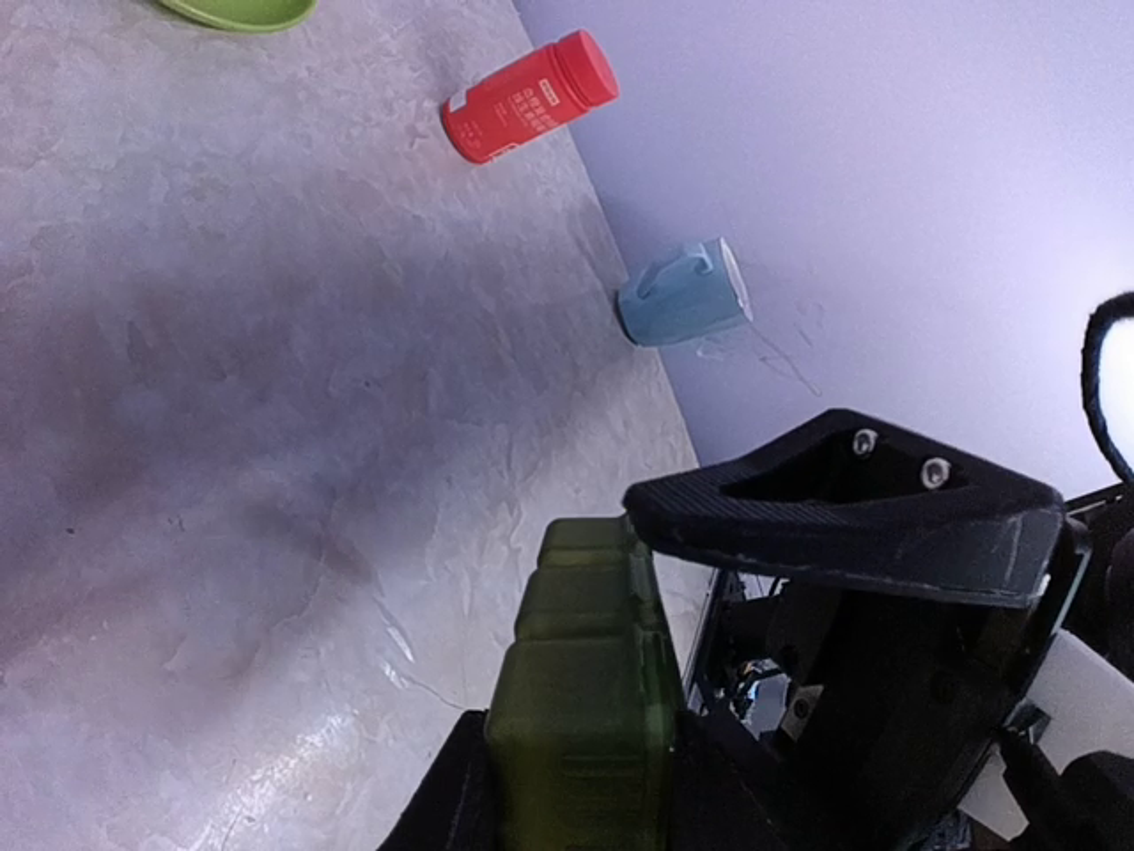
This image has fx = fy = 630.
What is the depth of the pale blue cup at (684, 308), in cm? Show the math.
Actual span: about 7.5 cm
Opposite edges: (669, 257), (693, 337)
Span in the image = sqrt((693 - 669)^2 + (337 - 257)^2) = 84 px
Distance from the camera = focal length * actual span / span in the image = 630 * 7.5 / 84 = 56.2 cm
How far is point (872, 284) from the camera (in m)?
0.63
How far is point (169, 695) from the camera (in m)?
0.14
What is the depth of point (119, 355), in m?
0.15
